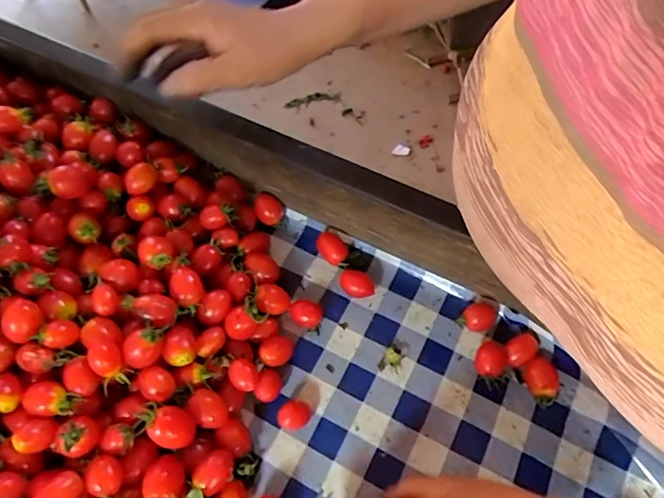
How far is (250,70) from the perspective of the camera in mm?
350

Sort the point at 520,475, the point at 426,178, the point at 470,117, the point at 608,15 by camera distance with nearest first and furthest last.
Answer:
the point at 608,15 < the point at 470,117 < the point at 520,475 < the point at 426,178

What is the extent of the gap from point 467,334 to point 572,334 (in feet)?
0.624

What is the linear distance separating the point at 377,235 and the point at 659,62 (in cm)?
26.8

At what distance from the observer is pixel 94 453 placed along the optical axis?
0.335 m

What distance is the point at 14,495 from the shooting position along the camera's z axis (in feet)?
1.038

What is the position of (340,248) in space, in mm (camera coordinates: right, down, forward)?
(7, -1, 440)

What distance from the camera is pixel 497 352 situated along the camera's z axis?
38.6 cm

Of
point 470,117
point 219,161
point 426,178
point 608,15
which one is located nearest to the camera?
point 608,15

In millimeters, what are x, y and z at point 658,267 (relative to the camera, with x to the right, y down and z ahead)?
(122, 7, 180)

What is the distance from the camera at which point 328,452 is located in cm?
37.5

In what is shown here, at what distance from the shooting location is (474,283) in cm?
40.8

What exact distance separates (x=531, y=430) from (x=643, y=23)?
0.301 metres

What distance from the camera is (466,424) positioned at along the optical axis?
37.3 cm

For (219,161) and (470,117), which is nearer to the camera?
(470,117)

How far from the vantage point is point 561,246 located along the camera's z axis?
0.217 meters

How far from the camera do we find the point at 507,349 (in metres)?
0.391

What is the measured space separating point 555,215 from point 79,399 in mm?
327

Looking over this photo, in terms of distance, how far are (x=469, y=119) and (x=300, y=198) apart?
0.202m

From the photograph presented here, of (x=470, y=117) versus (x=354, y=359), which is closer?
(x=470, y=117)

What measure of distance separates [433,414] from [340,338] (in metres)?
0.096

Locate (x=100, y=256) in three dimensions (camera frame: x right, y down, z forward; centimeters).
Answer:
(-19.1, 0.6, 40.0)

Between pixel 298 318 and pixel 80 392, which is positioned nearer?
pixel 80 392
